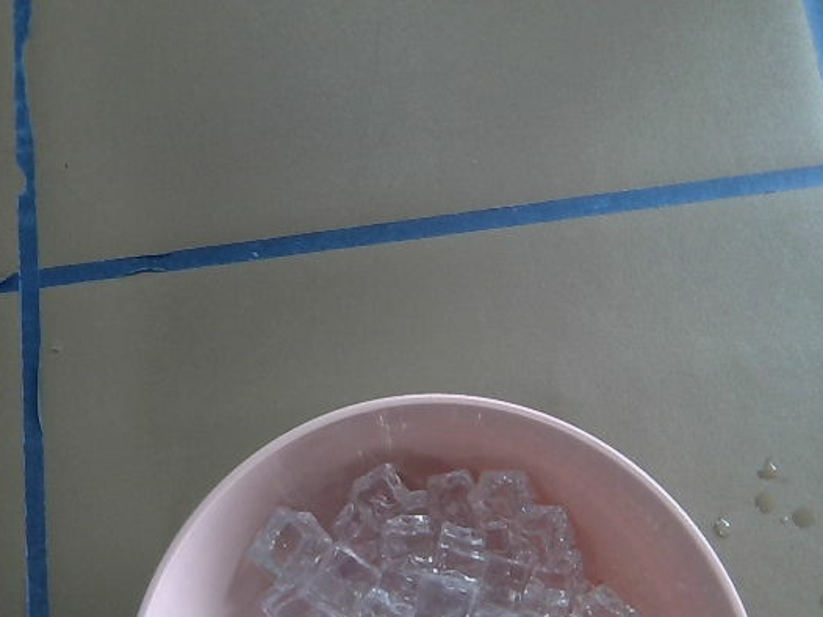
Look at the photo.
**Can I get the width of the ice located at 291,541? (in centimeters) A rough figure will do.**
Approximately 3 centimeters

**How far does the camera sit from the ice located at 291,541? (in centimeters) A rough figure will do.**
Approximately 29 centimeters

